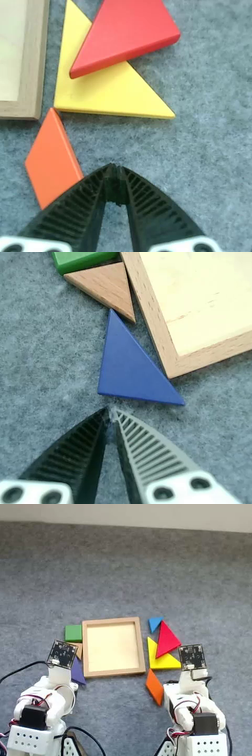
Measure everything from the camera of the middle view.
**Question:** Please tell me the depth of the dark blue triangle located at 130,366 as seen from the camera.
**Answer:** Estimated at 13 centimeters.

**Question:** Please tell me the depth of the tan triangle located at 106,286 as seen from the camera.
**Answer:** Estimated at 13 centimeters.

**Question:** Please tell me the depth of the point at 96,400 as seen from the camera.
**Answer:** Estimated at 14 centimeters.

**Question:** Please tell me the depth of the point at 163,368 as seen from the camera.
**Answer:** Estimated at 13 centimeters.

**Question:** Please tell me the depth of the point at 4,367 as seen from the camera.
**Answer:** Estimated at 14 centimeters.

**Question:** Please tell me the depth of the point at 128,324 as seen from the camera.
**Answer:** Estimated at 14 centimeters.

